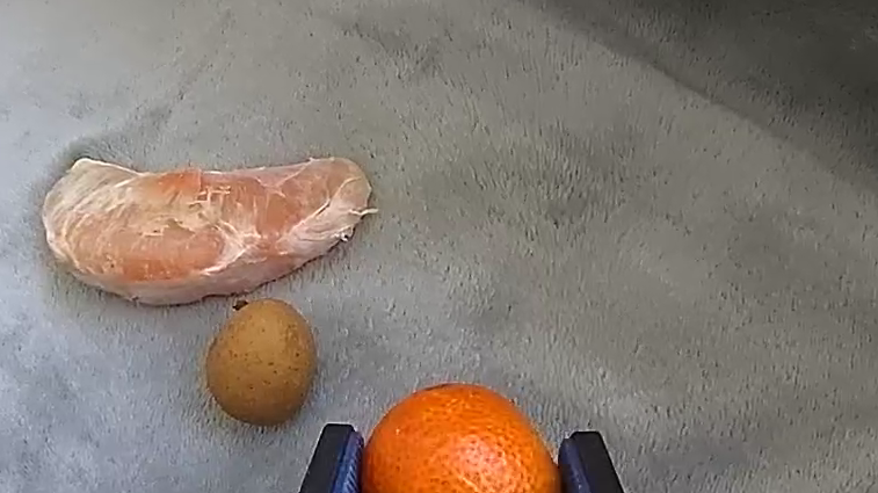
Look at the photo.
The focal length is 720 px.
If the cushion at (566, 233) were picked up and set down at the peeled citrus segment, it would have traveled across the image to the left.
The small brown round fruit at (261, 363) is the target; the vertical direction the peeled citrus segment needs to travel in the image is down.
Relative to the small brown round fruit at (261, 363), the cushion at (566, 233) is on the right in the image.
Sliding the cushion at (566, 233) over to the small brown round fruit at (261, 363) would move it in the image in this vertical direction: down.
